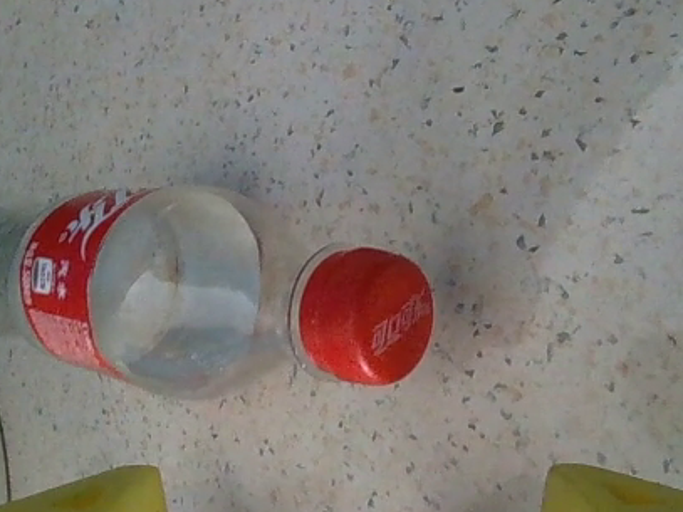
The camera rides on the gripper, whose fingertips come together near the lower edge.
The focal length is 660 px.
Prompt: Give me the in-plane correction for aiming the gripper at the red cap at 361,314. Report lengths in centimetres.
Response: right: 0.2 cm, then up: 0.0 cm

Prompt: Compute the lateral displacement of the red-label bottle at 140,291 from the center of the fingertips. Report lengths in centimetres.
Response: left: 5.4 cm

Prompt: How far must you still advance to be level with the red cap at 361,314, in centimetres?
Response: 4.9 cm

